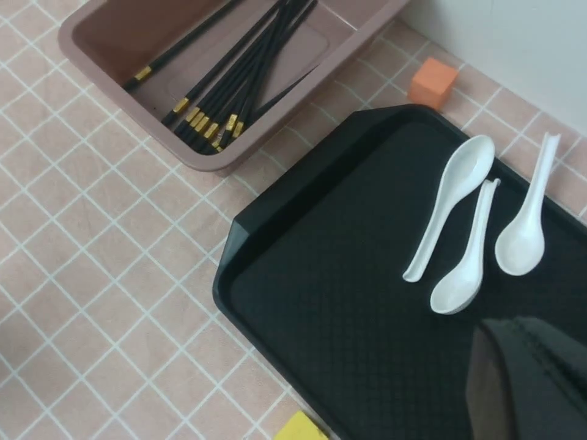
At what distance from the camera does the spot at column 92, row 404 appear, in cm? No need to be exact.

48cm

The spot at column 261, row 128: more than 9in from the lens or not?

yes

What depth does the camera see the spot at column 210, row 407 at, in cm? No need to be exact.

48cm

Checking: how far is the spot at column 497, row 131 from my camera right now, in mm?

579mm

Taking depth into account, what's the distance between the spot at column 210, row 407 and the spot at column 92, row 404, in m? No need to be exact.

0.10m

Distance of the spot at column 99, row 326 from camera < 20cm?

no

